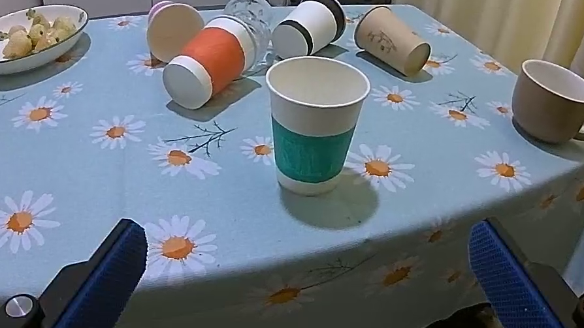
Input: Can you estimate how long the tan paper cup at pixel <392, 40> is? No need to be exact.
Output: approx. 10 cm
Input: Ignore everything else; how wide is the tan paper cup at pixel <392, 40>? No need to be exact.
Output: approx. 6 cm
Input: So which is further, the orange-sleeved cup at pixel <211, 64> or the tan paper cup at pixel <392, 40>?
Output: the tan paper cup
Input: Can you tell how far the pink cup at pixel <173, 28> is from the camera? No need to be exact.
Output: approx. 46 cm
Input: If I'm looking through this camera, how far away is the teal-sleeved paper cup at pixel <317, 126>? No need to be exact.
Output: approx. 27 cm
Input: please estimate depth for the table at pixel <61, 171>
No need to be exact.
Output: approx. 30 cm
